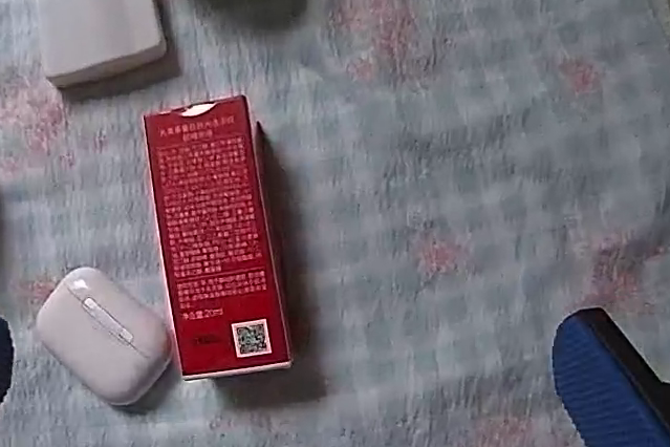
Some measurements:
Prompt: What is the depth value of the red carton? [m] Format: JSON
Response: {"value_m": 0.240}

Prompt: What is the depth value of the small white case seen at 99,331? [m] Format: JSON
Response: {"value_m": 0.249}

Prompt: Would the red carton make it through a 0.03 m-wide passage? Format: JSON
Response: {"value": false}

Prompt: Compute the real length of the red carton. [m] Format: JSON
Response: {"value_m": 0.102}

